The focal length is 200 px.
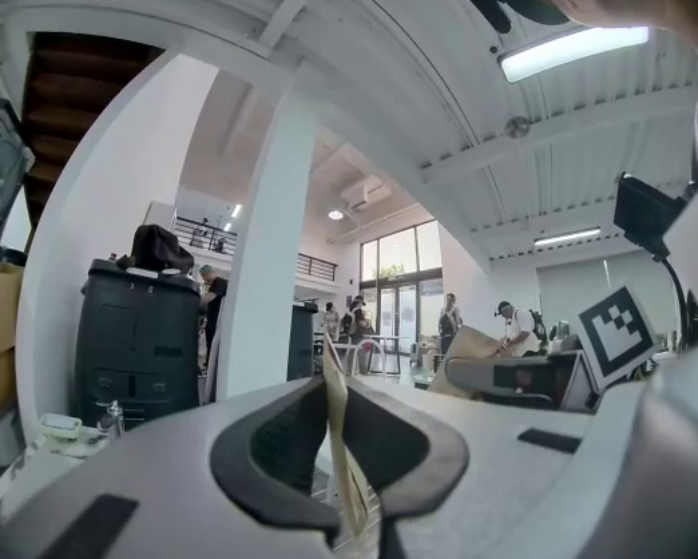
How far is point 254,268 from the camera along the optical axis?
63.2cm

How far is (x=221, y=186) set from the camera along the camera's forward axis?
4.88m

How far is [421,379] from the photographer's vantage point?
1537 mm

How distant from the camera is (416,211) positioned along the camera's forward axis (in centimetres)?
619.9

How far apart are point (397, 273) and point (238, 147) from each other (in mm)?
5966

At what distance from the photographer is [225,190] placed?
5000mm

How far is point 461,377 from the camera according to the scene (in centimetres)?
16.9

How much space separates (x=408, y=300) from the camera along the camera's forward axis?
612.1cm

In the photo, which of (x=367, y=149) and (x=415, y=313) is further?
(x=415, y=313)

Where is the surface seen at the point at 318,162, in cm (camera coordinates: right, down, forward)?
(-77.6, -317.3, 497.0)

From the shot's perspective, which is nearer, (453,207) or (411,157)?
(411,157)

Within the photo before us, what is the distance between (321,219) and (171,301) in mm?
6877

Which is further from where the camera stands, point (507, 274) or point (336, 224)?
point (336, 224)

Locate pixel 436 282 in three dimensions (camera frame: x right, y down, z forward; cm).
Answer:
(252.8, 9.2, 561.7)

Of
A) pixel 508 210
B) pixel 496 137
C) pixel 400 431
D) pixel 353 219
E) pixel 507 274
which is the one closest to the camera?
pixel 400 431

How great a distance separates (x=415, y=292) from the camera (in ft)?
19.67

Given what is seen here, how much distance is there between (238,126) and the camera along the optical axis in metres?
3.81

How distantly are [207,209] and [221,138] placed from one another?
2109 millimetres

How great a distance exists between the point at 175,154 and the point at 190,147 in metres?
3.55

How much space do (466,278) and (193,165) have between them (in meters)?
7.79

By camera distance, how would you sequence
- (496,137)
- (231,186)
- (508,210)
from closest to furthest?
1. (496,137)
2. (508,210)
3. (231,186)

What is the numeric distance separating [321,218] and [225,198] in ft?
10.89

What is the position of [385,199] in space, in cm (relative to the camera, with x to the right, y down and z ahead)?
(122.2, -260.7, 634.7)
